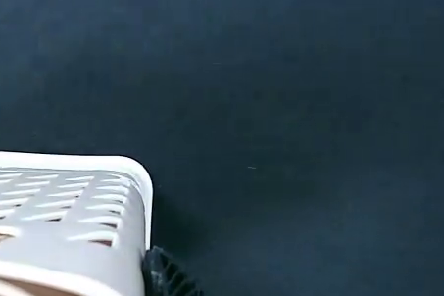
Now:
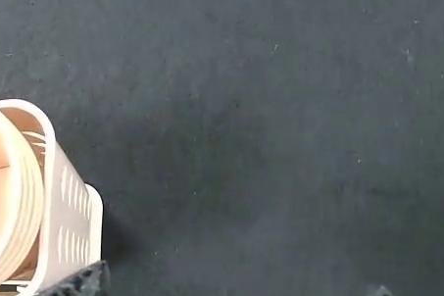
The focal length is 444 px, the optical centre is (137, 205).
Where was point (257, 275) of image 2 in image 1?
[346, 285]
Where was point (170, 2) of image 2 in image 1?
out of view
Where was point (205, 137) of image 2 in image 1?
[292, 110]
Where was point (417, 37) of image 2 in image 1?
out of view
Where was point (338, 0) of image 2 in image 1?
out of view
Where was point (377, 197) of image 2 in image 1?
out of view
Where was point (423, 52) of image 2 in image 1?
out of view
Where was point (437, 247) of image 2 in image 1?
out of view
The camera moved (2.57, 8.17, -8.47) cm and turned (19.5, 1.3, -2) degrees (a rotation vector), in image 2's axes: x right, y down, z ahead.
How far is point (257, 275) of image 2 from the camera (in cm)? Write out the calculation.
In image 1: (346, 285)
Lens distortion: small
With the camera's turn undone = (346, 285) rotated by (-19.5, -1.3, 2) degrees = (355, 465)
Shift in y = 465 - 275 = 190 px
Pixels from centre = 465 - 205 = 260 px
Depth = (focal length * move down - pixels from centre * move ahead) / shift = (444 * 8.17 - 260 * (-8.47)) / 190 = (3627.48 - (-2202.2)) / 190 = 5829.68 / 190 = 30.7 cm
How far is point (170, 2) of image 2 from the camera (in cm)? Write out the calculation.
In image 1: out of view, so can't triangulate
Estimated depth: about 32.7 cm
